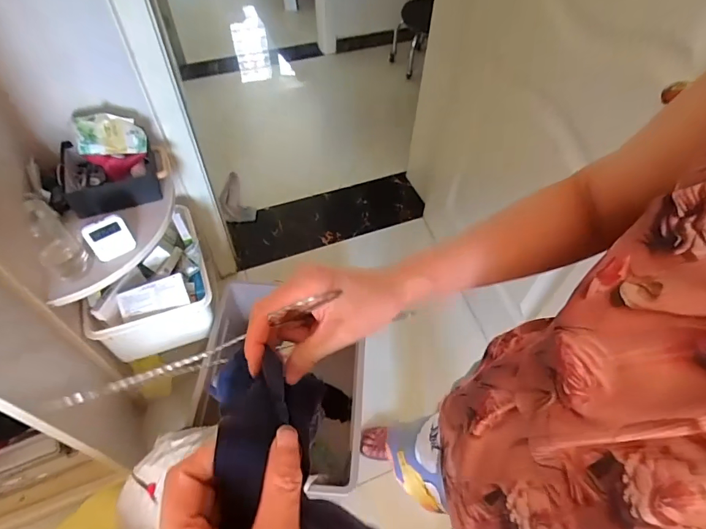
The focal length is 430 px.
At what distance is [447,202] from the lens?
5.448 feet

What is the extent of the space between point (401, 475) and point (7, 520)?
38.24 inches

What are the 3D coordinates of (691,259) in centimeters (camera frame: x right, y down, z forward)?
(16.3, -0.2, 20.8)

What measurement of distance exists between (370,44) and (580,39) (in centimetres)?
109.6

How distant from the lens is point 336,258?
63.30 inches

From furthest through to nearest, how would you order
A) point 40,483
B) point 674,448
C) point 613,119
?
point 613,119 > point 40,483 > point 674,448

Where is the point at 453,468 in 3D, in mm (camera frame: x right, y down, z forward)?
(96, 196, 414)

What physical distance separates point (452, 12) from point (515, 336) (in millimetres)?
956

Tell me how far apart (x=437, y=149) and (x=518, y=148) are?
279 millimetres

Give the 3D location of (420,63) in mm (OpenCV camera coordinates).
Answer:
(312, -927, 1988)

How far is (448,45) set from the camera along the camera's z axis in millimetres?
1185

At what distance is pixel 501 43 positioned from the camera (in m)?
1.166

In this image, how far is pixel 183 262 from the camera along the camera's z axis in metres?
1.053

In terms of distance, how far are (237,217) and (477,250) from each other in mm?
1373

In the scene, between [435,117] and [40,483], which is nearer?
[40,483]

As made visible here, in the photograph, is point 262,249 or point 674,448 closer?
point 674,448

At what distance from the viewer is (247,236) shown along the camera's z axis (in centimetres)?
161.8

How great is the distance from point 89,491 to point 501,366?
105.9 centimetres

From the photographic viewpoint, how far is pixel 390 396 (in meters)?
1.233

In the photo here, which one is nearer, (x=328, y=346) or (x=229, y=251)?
(x=328, y=346)

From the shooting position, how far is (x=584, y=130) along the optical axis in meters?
1.429

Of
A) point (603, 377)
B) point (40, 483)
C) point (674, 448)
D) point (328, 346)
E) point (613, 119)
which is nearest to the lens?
point (674, 448)

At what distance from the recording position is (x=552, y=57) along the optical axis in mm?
1228
